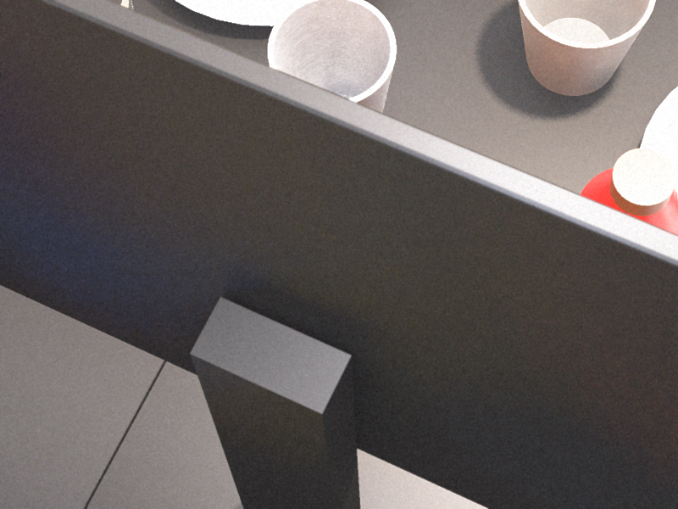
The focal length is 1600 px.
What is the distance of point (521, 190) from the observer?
41.7cm

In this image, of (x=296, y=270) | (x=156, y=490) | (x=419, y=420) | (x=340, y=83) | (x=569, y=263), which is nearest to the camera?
(x=569, y=263)

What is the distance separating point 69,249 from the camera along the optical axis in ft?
2.133

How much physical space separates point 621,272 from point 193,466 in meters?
0.472

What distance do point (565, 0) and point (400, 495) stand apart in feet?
1.030

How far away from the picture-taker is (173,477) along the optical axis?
0.859 metres

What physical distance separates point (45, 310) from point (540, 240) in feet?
1.720

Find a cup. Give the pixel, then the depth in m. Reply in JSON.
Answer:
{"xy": [584, 25], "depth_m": 0.965}

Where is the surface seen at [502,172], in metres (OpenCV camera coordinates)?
(0.043, -0.021, 0.419)

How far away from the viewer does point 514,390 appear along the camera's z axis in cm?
55.3

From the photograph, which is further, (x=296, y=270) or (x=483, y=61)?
(x=483, y=61)

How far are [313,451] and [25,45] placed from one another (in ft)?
0.772

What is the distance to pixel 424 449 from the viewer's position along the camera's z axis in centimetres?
67.1

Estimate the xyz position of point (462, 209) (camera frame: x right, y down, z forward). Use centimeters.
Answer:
(3.4, -1.2, 43.9)

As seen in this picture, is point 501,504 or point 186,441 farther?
point 186,441

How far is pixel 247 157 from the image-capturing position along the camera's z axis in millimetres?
477

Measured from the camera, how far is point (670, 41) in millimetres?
964

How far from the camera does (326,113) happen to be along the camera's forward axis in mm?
427
